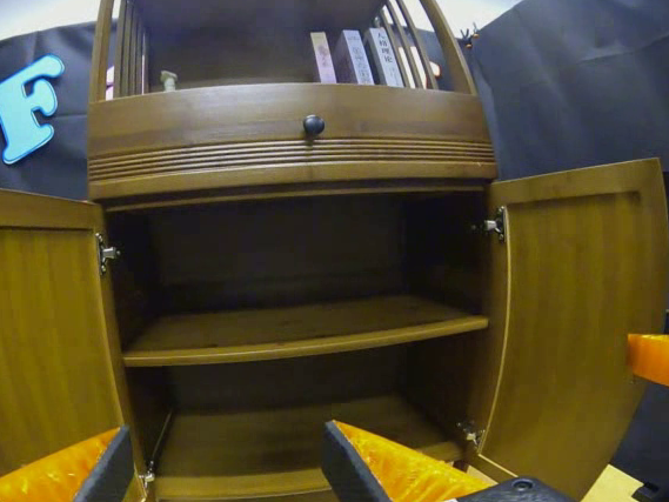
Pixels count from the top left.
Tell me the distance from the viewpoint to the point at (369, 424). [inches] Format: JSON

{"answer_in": 27.5}

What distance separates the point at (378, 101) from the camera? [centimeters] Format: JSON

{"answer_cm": 45.8}

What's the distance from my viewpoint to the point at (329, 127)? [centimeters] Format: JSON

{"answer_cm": 44.0}

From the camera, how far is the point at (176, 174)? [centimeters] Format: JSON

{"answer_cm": 39.1}

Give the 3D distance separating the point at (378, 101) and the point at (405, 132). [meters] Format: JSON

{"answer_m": 0.056}

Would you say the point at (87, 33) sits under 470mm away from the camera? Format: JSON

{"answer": false}

